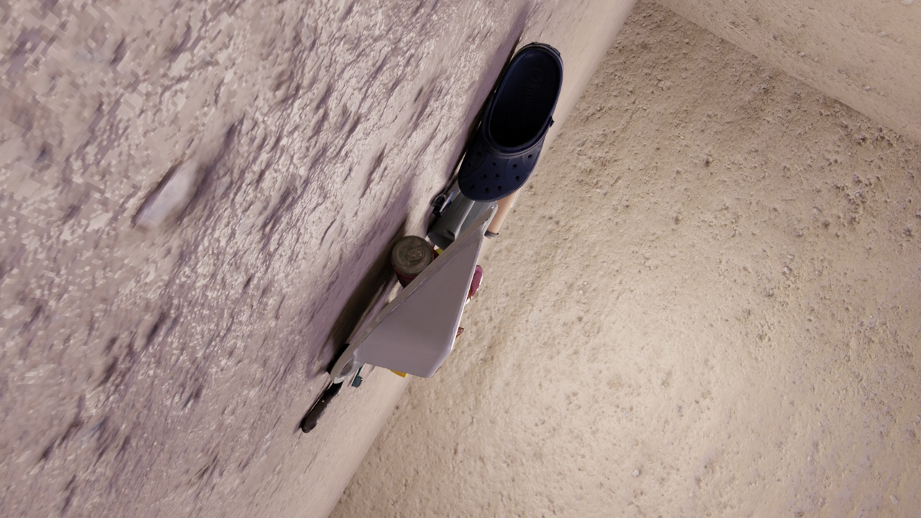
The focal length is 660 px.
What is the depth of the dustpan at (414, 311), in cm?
90.7
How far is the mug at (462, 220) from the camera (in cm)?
108.4
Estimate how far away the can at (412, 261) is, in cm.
93.6
